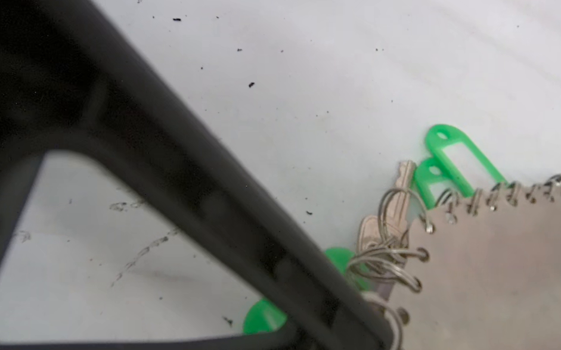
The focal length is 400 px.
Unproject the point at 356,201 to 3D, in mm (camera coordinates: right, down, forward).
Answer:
(32, 10, 164)

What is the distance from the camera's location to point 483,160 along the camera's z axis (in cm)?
17.3

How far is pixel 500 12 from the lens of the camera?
220mm

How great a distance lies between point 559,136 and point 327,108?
0.112 meters

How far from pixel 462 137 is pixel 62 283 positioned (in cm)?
17.2

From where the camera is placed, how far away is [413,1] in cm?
22.4

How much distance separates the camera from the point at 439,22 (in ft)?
0.707

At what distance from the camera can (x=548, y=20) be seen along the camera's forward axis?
0.217 metres

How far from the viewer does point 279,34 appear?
0.211m

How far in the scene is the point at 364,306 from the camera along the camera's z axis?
0.219ft

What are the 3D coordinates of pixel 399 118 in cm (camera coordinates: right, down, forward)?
(5.6, -2.5, 18.4)

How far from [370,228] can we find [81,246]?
0.109 m

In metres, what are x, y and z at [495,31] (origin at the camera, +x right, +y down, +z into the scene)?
(0.120, -0.075, 0.212)

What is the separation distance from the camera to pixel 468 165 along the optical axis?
171 mm

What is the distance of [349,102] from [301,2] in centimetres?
6.9

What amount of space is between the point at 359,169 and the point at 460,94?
0.222ft

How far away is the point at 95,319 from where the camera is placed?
0.144 meters
